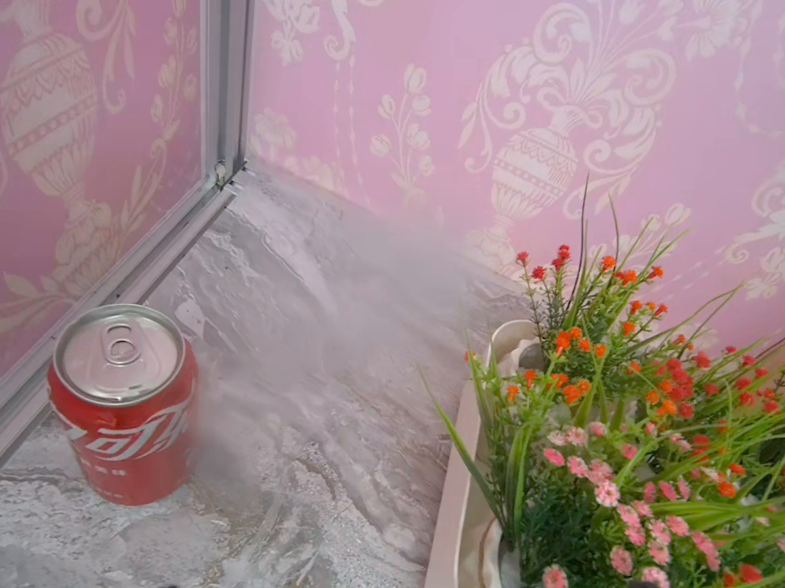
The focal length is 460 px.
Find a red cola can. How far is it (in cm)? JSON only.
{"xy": [125, 406], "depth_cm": 20.4}
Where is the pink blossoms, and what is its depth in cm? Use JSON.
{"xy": [633, 532], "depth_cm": 19.8}
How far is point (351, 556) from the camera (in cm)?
31.1
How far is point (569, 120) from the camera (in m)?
0.433
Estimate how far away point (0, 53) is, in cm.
24.9
